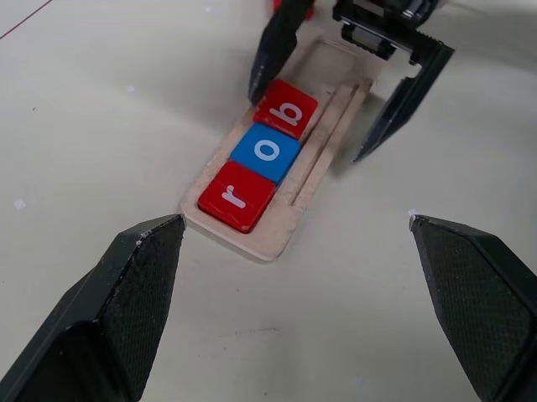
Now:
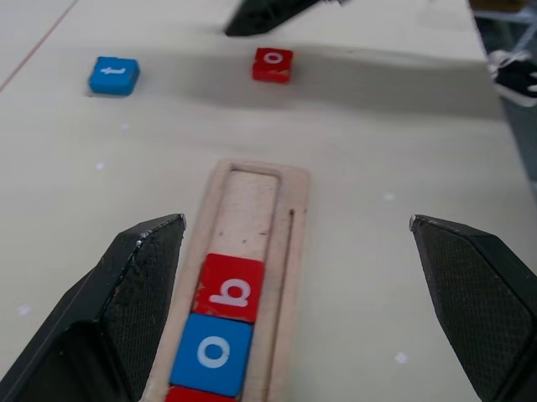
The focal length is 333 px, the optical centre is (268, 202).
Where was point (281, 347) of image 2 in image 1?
[318, 169]
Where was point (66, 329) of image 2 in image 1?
on the gripper
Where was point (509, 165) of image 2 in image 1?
out of view
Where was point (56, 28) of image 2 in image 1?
out of view
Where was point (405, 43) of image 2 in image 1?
out of view
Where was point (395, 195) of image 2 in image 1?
[454, 102]
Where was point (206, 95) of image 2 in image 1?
out of view
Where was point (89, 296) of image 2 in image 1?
on the gripper
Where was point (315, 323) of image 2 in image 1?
[351, 166]
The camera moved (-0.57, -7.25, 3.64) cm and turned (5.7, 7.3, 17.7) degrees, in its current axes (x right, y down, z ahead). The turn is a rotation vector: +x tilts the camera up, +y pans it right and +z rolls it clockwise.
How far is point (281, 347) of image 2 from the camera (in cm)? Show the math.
Same point in image 1: (318, 169)
Lens distortion: small
Corrected for the turn = (318, 169) rotated by (-5.7, -7.3, -17.7) degrees = (269, 195)
Shift in y = 195 - 347 = -152 px
Pixels from centre = 195 - 202 = -7 px
Depth = (focal length × move down - pixels from centre × move ahead) / shift = (333 × (-7.25) - (-7) × 3.64) / (-152) = (-2414.25 - (-25.48)) / (-152) = -2388.77 / (-152) = 15.7 cm
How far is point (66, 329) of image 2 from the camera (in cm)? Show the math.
Same point in image 1: it moves with the camera, so can't triangulate
Depth ≈ 5.5 cm
